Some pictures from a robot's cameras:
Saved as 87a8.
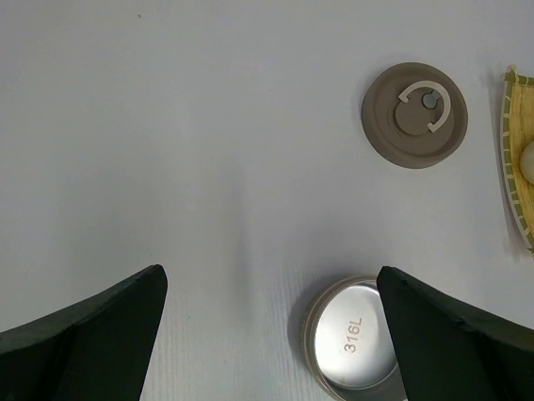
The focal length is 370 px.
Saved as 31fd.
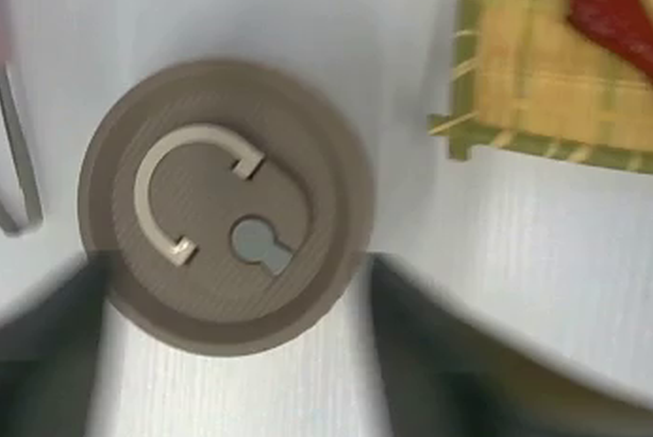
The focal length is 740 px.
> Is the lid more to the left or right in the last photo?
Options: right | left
left
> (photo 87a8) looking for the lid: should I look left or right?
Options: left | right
right
